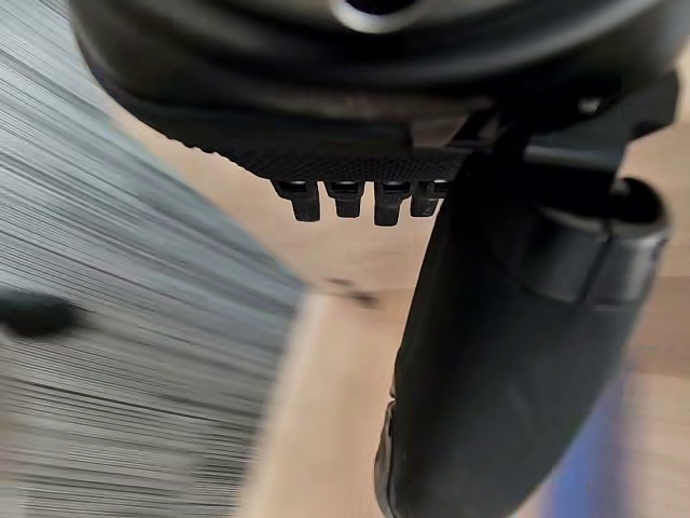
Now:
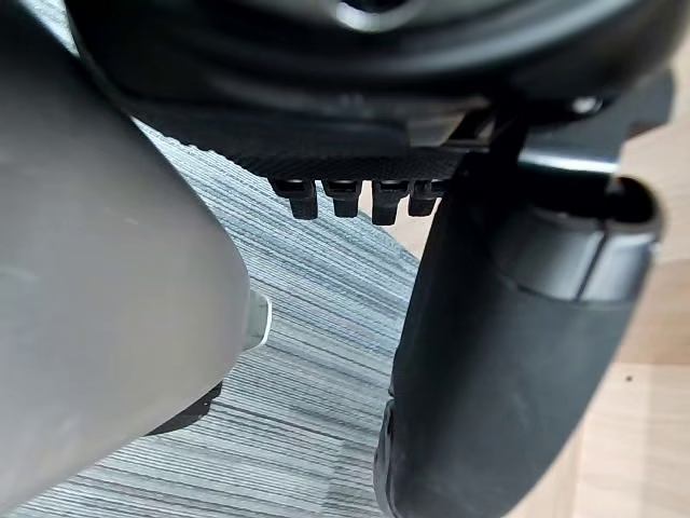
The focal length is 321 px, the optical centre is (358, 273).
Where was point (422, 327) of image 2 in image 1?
on the gripper
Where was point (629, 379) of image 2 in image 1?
hidden
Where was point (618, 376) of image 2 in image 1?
hidden
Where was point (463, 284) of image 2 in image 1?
on the gripper
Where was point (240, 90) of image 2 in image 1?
on the gripper
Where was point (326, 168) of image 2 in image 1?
on the gripper
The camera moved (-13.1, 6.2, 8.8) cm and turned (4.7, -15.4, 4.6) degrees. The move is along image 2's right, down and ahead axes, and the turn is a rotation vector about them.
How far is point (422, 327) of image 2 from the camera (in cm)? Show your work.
Same point in image 1: it moves with the camera, so can't triangulate
Depth ≈ 6.1 cm
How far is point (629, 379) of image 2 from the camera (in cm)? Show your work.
Same point in image 1: hidden, so can't triangulate
Depth ≈ 60.0 cm
